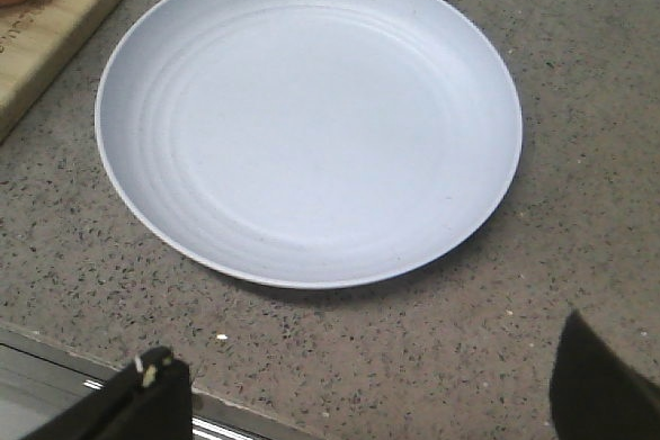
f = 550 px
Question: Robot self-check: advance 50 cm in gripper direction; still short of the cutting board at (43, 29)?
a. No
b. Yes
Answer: a

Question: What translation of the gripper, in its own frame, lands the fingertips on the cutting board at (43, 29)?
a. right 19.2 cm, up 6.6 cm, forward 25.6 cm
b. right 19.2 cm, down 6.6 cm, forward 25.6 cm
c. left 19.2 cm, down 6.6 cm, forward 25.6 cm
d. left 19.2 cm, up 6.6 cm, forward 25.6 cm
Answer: d

